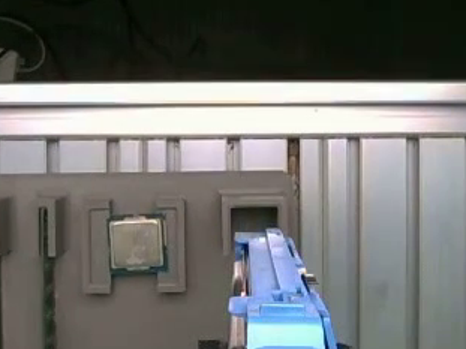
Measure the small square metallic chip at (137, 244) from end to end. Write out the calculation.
True size ≈ 3.5 cm
Opposite edges: (137, 216), (137, 271)
Size in the image = 271 - 216 = 55 px
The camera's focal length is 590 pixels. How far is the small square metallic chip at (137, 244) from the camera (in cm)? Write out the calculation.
Depth = focal length * true size / size in the image = 590 * 3.5 / 55 = 37.5 cm
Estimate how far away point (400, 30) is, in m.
1.230
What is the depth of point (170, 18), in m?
1.222
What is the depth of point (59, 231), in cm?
37.0
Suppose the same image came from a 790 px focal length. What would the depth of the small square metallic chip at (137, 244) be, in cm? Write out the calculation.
Depth = focal length * true size / size in the image = 790 * 3.5 / 55 = 50.3 cm
